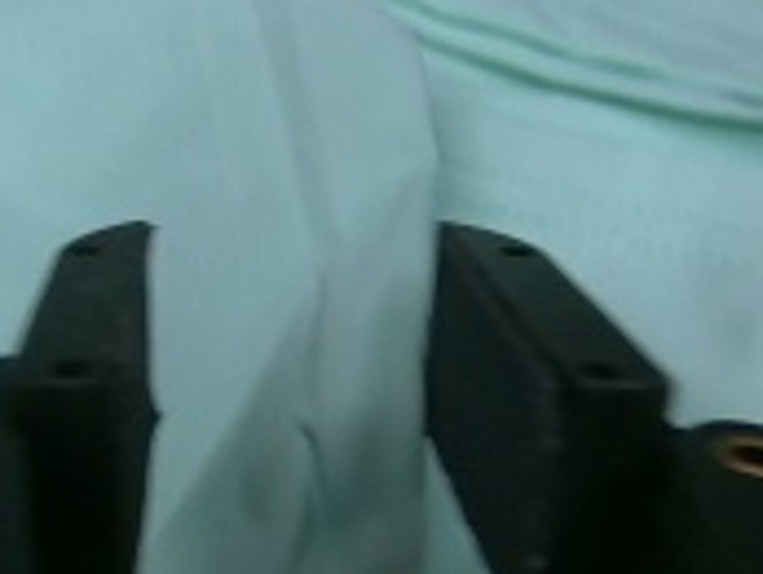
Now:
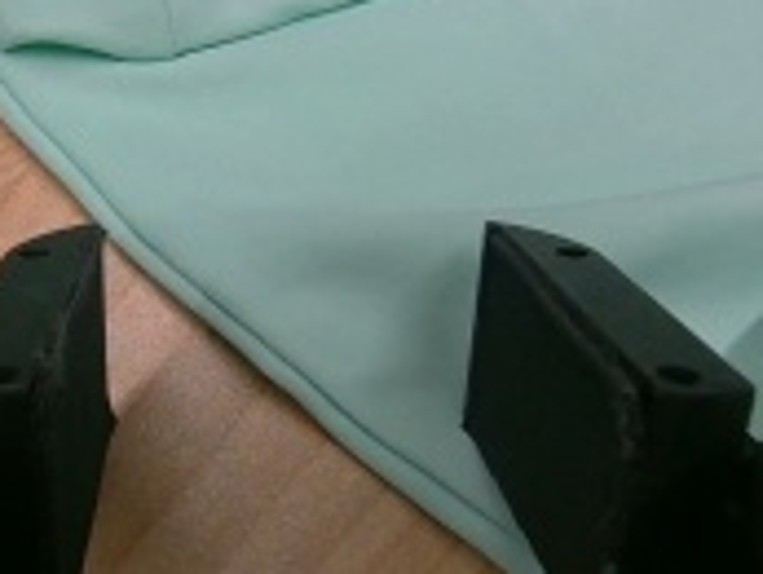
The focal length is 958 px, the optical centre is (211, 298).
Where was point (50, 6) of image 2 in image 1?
out of view
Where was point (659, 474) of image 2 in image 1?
on the gripper
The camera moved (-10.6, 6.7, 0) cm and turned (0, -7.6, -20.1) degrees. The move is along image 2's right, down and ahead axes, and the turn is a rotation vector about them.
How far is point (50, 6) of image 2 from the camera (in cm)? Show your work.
In image 1: out of view, so can't triangulate
Estimated depth ≈ 12.4 cm
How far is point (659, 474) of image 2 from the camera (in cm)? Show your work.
In image 1: it moves with the camera, so can't triangulate
Estimated depth ≈ 7.0 cm
